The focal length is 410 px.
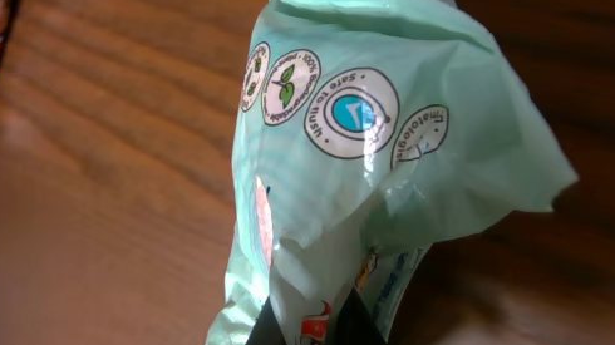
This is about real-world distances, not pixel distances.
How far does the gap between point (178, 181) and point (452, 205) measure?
0.301 feet

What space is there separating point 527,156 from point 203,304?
0.11 m

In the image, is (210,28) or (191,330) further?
(191,330)

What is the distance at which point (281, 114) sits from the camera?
0.08 meters

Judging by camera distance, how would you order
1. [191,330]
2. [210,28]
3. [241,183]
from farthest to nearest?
[191,330] → [210,28] → [241,183]

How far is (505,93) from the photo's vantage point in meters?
0.07

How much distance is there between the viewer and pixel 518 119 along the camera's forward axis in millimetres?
72

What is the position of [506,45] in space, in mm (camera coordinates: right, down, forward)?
(43, -27, 87)

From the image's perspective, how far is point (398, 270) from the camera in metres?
0.09

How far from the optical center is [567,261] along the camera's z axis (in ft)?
0.29

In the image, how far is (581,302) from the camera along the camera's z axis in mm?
89

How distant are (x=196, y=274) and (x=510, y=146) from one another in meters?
0.11

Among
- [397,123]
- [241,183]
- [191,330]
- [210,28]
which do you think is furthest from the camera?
[191,330]

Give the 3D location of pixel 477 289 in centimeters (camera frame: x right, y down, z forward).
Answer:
(4.1, 2.8, 9.8)

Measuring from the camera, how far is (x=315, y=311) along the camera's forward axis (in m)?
0.07

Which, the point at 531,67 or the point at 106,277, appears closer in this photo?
the point at 531,67

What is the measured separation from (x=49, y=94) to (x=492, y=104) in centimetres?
16.1

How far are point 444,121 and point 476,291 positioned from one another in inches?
1.95

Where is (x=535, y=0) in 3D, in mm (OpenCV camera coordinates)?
(47, -35, 83)

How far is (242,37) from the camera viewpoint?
11.5cm

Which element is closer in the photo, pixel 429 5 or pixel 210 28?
pixel 429 5

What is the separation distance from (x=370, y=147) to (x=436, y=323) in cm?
5.9

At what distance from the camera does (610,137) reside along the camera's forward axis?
0.267 feet
